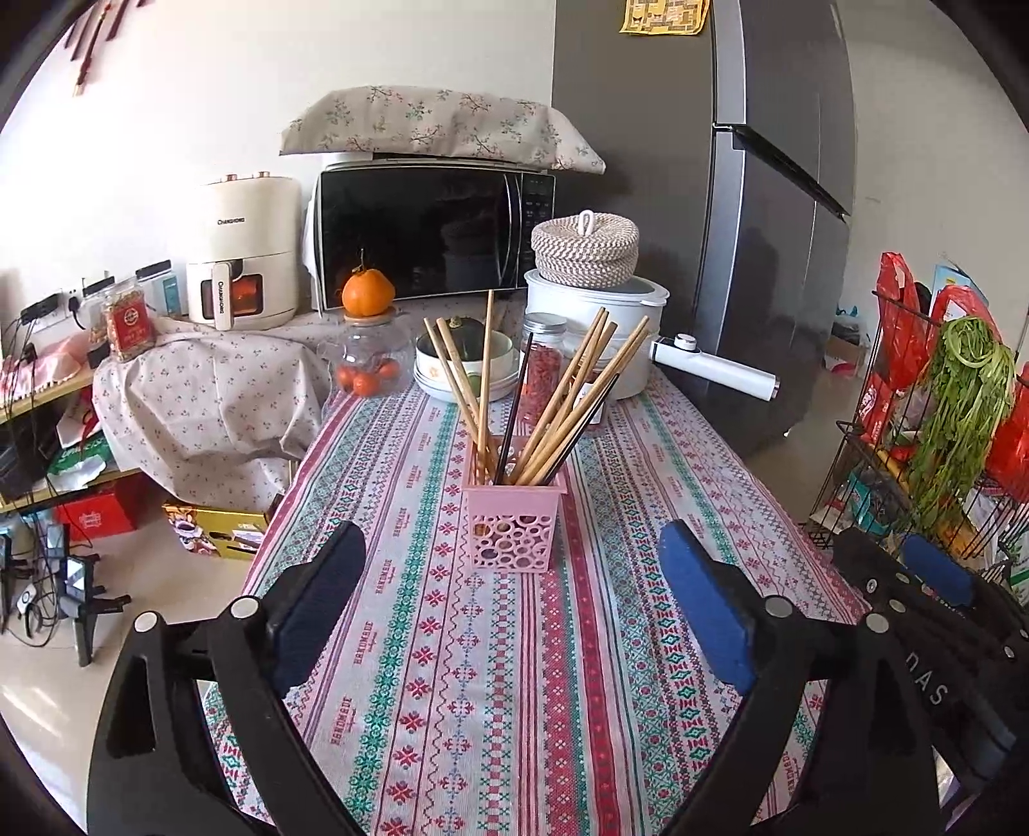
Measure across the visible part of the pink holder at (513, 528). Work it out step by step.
Physical size ≈ 7.4 cm
Opposite edges: (465, 504), (556, 525)
Size in pixels = √((556 - 465)² + (525 - 504)²) = 93 px
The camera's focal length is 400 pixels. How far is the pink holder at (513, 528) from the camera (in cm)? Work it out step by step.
Depth = focal length × physical size / size in pixels = 400 × 7.4 / 93 = 31.8 cm
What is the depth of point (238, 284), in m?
0.545
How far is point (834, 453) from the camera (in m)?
1.116
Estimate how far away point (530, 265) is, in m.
0.745
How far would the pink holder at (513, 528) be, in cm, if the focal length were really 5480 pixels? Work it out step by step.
Depth = focal length × physical size / size in pixels = 5480 × 7.4 / 93 = 436.0 cm
